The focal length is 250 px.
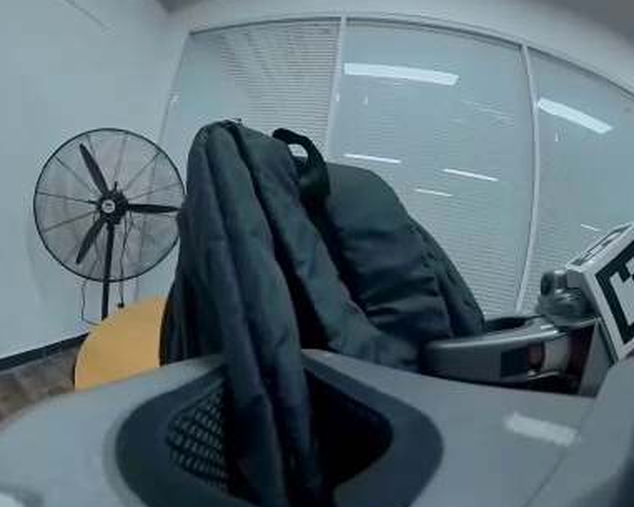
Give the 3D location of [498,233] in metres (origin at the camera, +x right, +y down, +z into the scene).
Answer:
(0.876, -0.080, 1.125)

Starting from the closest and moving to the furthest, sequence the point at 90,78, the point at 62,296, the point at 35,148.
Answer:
the point at 35,148, the point at 90,78, the point at 62,296

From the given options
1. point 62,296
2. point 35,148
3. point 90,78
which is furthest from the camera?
point 62,296

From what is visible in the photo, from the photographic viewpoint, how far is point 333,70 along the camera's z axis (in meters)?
1.173

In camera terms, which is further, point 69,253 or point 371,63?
point 371,63

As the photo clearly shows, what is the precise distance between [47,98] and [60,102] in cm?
7.8

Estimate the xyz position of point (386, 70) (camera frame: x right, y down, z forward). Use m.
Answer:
(0.405, -0.940, 1.136)

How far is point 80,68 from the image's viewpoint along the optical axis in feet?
2.555

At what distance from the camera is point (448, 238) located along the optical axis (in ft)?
3.783

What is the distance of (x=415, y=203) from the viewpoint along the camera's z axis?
1163 mm

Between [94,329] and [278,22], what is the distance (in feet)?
5.962

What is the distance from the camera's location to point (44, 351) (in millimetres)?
952

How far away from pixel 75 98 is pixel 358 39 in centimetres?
162.8

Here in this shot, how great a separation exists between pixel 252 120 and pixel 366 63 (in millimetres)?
701

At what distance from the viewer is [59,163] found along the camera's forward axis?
728mm

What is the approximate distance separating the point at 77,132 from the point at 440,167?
1.925 meters

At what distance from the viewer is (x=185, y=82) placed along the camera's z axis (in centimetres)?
126.7

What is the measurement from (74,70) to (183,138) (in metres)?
0.775

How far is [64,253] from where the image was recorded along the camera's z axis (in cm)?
82.5

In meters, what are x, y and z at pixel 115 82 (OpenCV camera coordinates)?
(-1.189, -1.052, 1.013)

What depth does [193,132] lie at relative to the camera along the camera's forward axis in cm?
128.3

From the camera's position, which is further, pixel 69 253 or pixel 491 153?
pixel 491 153

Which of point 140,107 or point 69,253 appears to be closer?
point 69,253
